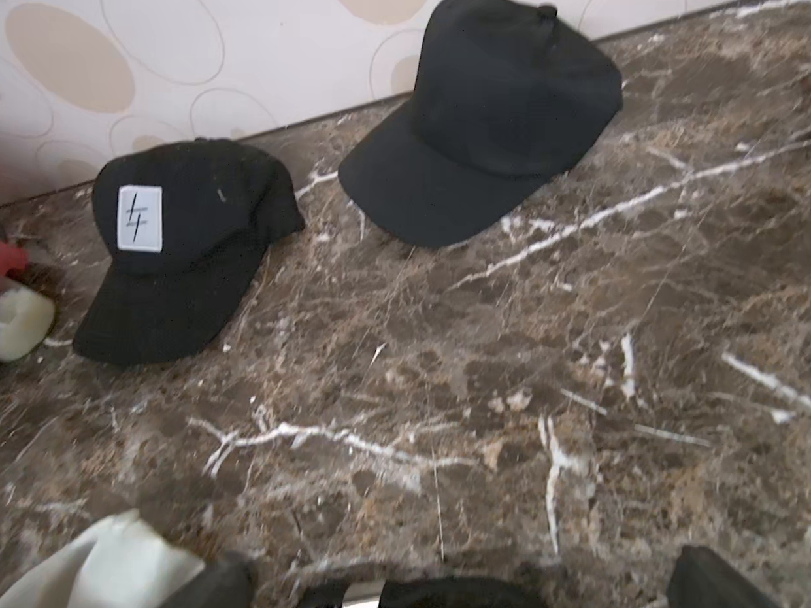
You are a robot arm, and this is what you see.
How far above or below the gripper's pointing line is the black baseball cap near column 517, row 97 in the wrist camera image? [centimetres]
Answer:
Up: 8.2cm.
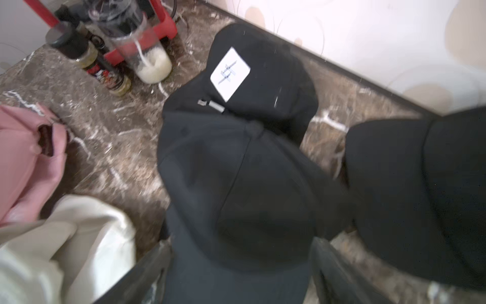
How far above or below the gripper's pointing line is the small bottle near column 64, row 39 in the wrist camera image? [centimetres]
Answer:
Up: 11.1cm.
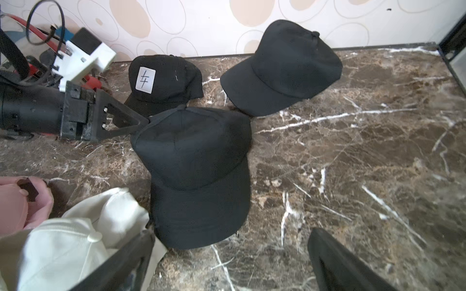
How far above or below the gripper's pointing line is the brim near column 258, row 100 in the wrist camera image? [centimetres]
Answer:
Up: 1.4cm.
